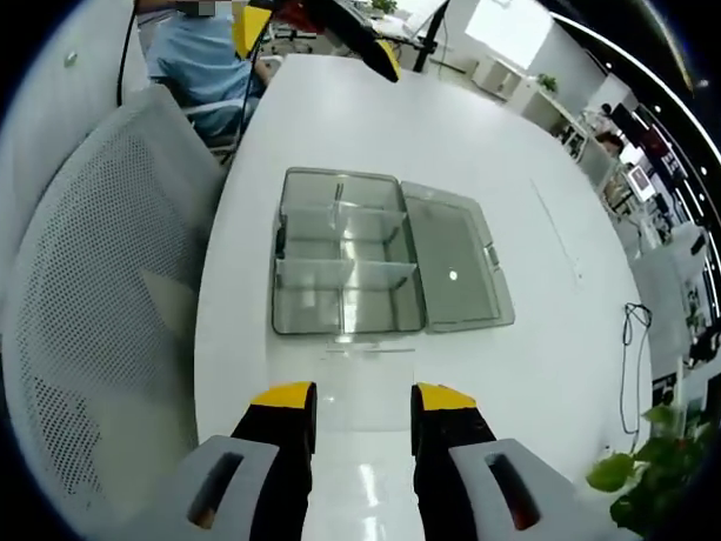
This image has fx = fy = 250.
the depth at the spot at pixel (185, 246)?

21.2 cm

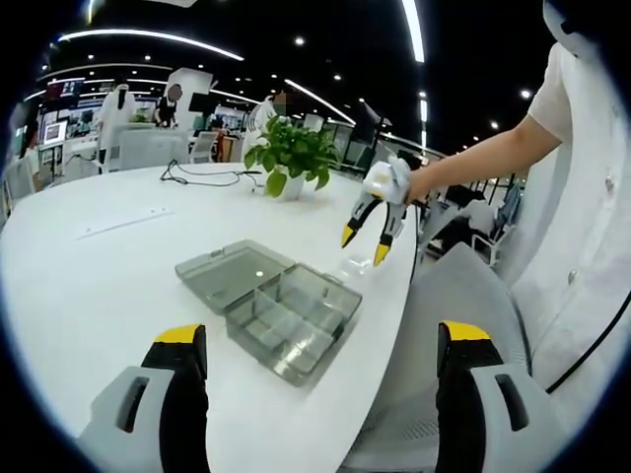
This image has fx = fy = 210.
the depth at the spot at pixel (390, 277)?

46.0 cm

